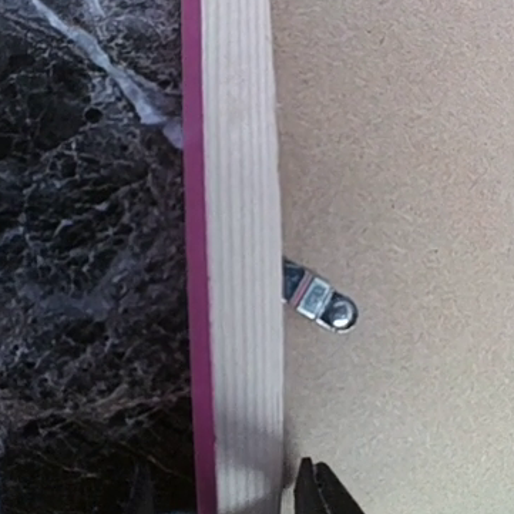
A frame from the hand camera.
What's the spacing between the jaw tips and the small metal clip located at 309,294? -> 0.05 m
